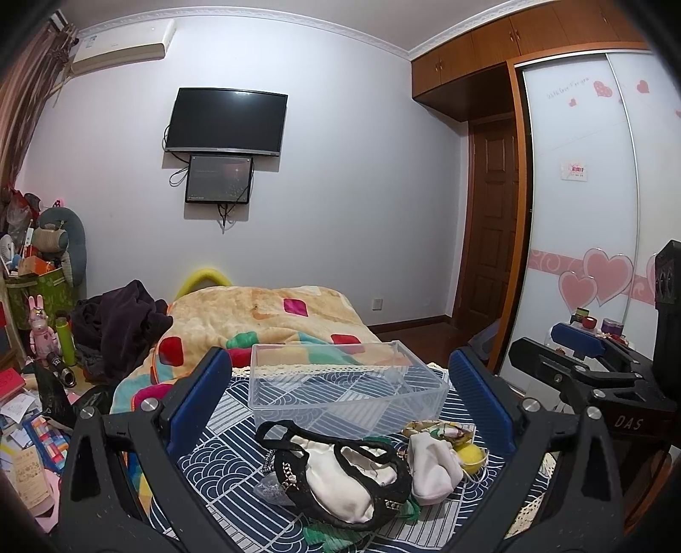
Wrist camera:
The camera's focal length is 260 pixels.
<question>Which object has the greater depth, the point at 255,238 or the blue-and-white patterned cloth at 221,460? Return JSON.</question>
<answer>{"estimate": "point at 255,238"}</answer>
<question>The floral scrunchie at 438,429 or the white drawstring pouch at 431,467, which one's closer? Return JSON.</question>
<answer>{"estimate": "white drawstring pouch"}</answer>
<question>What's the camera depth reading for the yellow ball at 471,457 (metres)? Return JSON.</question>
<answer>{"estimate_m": 0.217}</answer>
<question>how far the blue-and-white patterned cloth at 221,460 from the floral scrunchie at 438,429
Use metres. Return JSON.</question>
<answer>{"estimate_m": 0.250}</answer>
